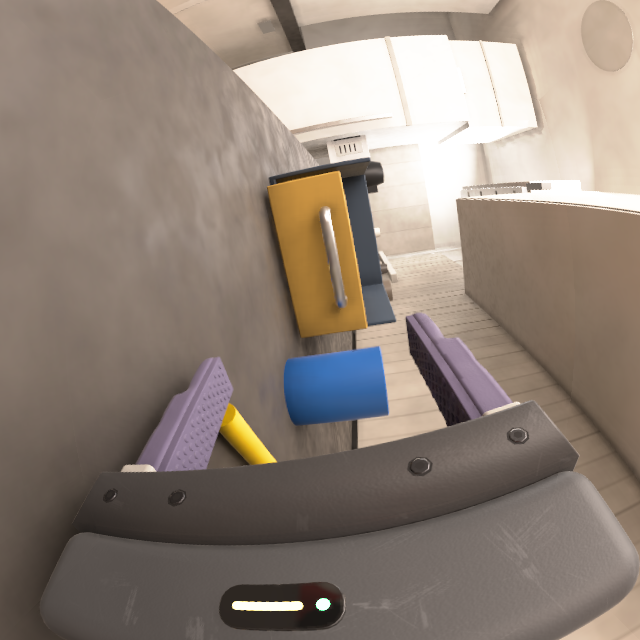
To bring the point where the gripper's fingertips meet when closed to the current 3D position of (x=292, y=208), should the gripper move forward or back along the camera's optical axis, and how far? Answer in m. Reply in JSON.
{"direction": "forward", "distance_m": 0.196}

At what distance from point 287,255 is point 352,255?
0.074 meters

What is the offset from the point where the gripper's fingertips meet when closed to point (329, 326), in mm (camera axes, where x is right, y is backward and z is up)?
(14, -242, 9)

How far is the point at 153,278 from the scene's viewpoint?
13.8 centimetres

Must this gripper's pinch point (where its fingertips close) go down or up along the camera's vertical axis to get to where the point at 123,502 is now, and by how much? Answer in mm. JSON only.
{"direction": "down", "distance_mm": 25}

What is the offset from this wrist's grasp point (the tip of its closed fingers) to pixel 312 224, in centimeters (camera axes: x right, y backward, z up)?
(-0.6, -20.1, 12.3)

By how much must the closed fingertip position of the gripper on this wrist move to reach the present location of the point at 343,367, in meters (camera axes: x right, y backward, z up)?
(0.026, -0.167, -0.030)

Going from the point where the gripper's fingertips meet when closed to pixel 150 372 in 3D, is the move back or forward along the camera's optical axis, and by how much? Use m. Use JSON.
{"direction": "back", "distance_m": 0.025}

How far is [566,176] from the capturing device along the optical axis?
1680 millimetres

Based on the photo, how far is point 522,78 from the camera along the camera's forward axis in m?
1.631

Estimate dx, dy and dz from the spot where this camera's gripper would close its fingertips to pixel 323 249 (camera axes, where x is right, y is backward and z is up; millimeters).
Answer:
(7, -210, 96)

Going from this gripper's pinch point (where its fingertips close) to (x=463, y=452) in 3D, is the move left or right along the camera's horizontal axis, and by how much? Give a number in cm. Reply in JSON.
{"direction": "right", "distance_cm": 3.0}

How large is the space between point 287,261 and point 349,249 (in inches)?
2.86

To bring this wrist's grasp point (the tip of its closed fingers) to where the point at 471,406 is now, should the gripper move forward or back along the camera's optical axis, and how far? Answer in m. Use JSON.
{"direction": "back", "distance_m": 0.070}

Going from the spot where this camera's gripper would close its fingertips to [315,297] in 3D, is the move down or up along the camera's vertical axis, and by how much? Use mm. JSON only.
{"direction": "up", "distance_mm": 43}

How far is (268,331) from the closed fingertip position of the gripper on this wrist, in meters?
0.157

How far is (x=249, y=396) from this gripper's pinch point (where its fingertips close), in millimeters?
102

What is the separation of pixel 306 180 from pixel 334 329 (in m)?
0.179

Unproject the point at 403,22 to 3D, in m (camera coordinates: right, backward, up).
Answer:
(0.935, -2.470, 3.332)

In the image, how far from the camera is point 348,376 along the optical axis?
312mm
